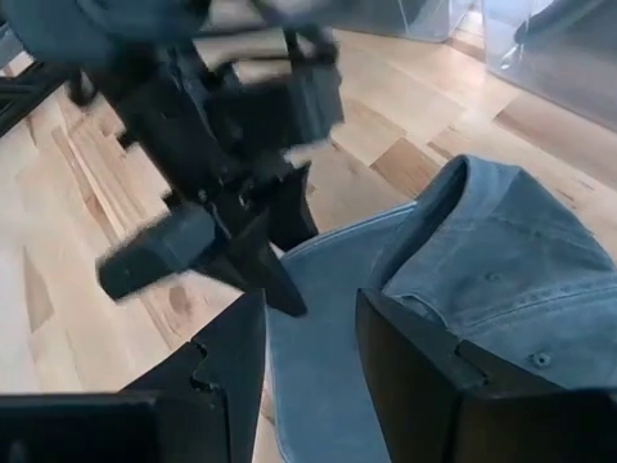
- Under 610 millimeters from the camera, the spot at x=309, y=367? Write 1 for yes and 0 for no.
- 1
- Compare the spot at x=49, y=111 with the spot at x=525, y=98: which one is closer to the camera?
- the spot at x=525, y=98
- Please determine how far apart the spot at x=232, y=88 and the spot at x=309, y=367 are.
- approximately 190 millimeters
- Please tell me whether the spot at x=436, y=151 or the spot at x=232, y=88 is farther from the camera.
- the spot at x=436, y=151
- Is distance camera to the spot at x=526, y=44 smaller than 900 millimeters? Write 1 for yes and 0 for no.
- 1
